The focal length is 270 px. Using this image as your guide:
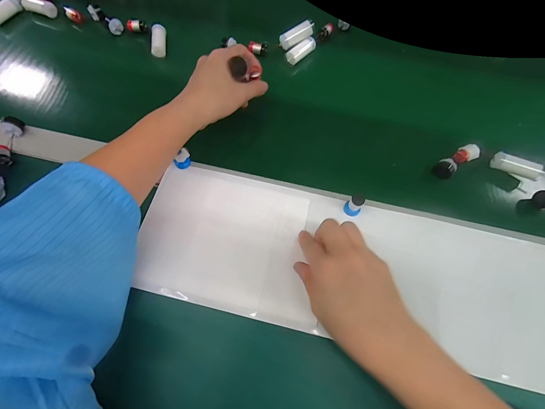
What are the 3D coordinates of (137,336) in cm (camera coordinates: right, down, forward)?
(-13.9, 13.6, 27.8)

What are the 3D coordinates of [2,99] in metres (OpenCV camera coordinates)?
(-0.497, -0.193, 0.497)

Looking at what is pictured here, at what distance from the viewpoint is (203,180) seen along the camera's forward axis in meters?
0.333

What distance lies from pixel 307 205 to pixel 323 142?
0.285 m

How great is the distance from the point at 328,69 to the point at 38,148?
49.0 centimetres

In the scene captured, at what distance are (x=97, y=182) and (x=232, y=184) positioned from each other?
0.147m

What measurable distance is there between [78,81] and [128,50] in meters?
0.187

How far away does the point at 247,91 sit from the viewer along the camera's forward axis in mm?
320

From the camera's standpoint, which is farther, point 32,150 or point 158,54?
point 158,54

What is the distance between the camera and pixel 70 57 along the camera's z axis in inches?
20.34

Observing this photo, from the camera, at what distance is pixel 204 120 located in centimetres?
28.9

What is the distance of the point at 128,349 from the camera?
269 mm

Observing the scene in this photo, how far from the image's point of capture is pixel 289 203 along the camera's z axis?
0.318 m

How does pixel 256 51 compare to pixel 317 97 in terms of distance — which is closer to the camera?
pixel 256 51

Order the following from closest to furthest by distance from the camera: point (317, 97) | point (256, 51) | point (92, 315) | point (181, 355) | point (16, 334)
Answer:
1. point (16, 334)
2. point (92, 315)
3. point (181, 355)
4. point (256, 51)
5. point (317, 97)

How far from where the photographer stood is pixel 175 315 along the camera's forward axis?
0.308 metres

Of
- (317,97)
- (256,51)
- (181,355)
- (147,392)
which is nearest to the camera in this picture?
(147,392)

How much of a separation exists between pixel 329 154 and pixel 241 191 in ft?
0.990

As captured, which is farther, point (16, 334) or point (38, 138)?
point (38, 138)

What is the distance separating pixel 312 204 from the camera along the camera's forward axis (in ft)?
1.047

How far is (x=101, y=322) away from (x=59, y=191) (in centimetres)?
11.4

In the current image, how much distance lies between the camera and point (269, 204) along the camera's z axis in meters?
0.318

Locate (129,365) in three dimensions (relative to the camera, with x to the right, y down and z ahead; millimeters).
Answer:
(-142, 159, 267)
